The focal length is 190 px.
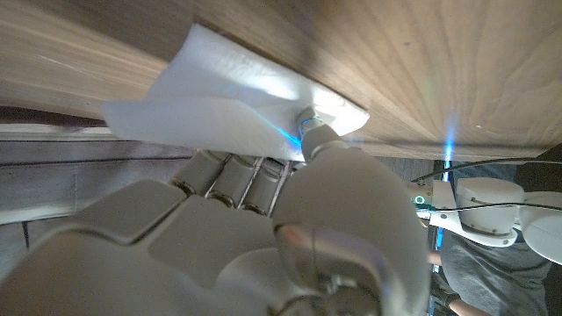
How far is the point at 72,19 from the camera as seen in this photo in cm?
6.7

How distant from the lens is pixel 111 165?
0.547 metres

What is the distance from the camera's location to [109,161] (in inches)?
21.43

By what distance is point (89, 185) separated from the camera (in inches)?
20.32

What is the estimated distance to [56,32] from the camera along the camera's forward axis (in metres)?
0.075

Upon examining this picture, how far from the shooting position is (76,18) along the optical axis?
6.6 cm

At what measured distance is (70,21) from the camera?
68 mm

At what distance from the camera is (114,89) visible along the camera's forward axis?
14.1 cm

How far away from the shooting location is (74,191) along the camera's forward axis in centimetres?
50.0
